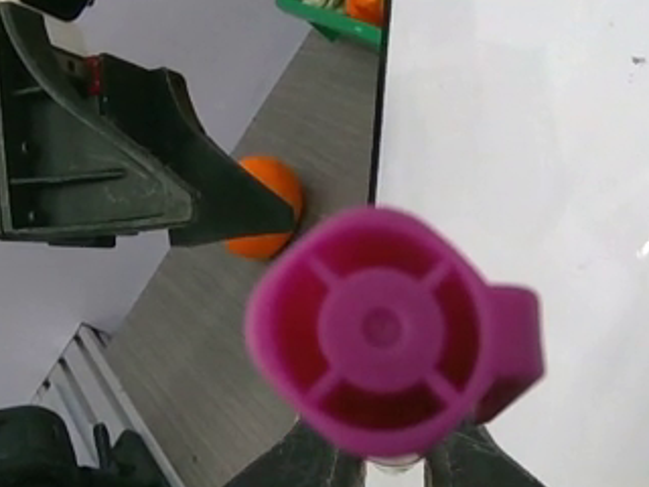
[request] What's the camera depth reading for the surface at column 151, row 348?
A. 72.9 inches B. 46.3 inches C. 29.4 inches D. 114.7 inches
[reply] C
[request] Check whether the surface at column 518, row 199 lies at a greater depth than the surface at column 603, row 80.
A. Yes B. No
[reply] A
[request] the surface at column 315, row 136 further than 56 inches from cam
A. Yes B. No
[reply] B
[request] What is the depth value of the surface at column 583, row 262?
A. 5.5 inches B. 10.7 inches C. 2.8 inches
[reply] B
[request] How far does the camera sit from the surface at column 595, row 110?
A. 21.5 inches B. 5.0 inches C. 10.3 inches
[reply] C
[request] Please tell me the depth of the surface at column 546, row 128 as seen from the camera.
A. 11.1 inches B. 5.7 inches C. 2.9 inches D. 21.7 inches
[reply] A
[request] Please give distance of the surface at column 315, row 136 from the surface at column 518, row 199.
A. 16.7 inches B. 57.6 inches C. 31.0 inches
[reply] A
